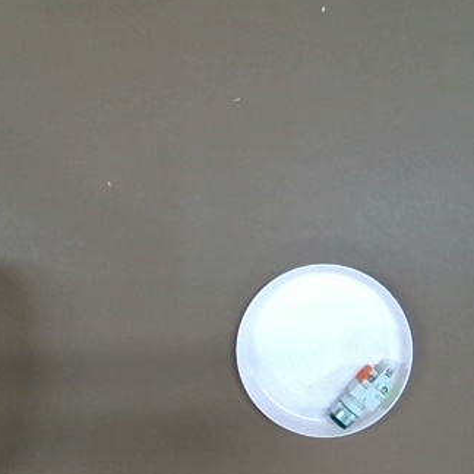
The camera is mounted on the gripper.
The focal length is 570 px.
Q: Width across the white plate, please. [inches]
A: 7.2
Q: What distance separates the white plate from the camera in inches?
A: 24.0
